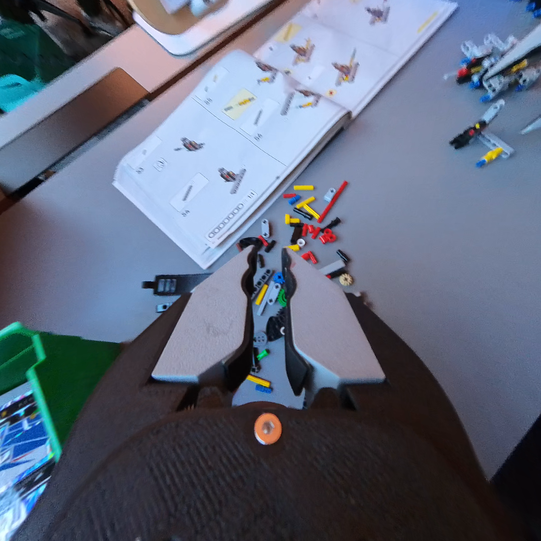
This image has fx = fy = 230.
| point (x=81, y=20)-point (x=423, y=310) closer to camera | Point (x=423, y=310). |
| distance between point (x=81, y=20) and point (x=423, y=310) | 255.8 centimeters. |
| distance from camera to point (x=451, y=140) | 27.0 centimeters. |
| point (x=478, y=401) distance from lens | 20.1 centimeters. |
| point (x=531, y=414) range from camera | 19.5 centimeters. |
